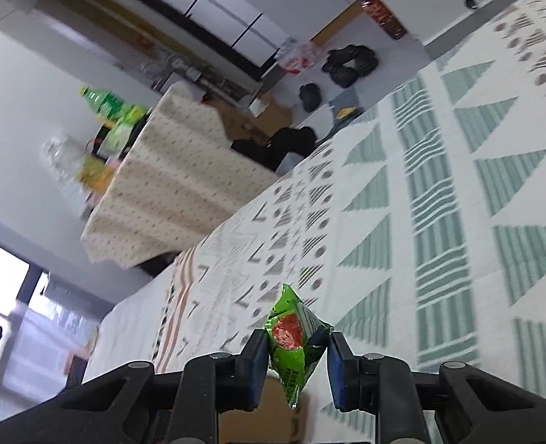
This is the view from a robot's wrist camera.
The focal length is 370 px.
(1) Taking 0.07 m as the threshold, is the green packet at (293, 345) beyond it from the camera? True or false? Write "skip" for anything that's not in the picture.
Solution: True
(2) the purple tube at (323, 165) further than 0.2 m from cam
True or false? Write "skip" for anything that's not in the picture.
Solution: skip
